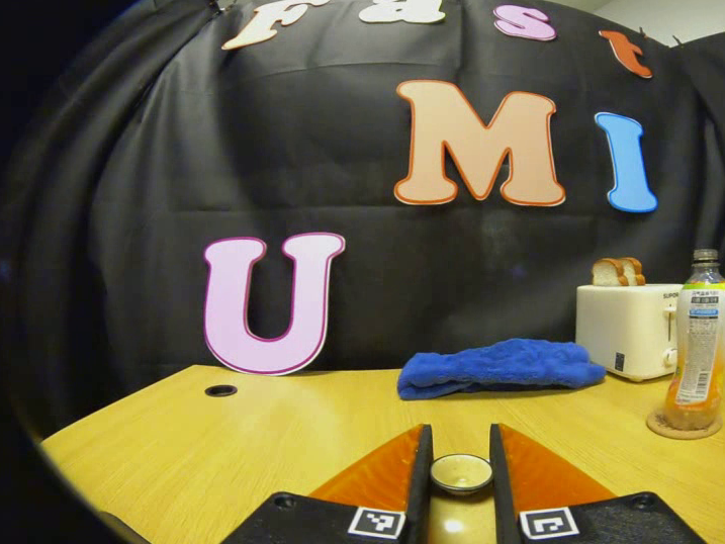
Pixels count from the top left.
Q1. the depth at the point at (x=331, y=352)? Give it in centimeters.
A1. Depth: 60.7 centimeters.

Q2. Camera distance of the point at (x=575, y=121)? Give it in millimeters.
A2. Approximately 564 millimeters.

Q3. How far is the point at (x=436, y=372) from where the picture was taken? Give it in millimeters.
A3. I'd say 406 millimeters.

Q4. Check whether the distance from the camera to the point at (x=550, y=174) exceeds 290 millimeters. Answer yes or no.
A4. yes

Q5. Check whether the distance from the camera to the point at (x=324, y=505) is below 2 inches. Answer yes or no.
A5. no

